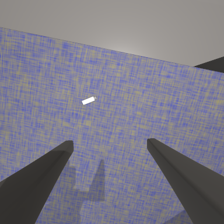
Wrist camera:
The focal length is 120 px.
dist the plug @ (88,100) to pixel (193,64)?

1282 millimetres.

How far is pixel (69,170) located from pixel (126,132)?

238 millimetres.

How far do you reckon pixel (51,0) is from pixel (111,197)?

1631 millimetres.

Distance from camera: which is greater, pixel (51,0) or pixel (69,170)?

Pixel (51,0).

please estimate depth for the plug @ (88,100)

376 millimetres.

